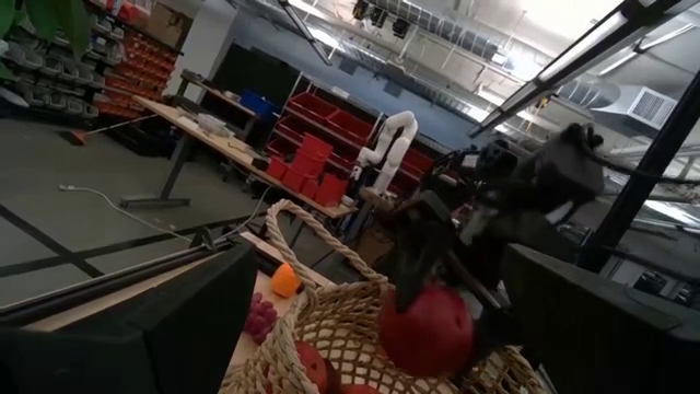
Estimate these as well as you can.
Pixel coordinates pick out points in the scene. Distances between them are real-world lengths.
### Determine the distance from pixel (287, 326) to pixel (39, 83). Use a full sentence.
The vector from pixel (287, 326) to pixel (39, 83) has a length of 4.67 meters.

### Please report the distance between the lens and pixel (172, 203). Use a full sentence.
Judging by eye, pixel (172, 203) is 3.37 meters from the camera.

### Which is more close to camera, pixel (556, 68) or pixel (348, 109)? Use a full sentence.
Between pixel (556, 68) and pixel (348, 109), the one that comes first in depth is pixel (556, 68).

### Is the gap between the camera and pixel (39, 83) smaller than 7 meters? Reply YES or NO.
YES

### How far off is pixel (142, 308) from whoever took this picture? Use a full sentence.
From where the picture was taken, pixel (142, 308) is about 0.07 meters away.

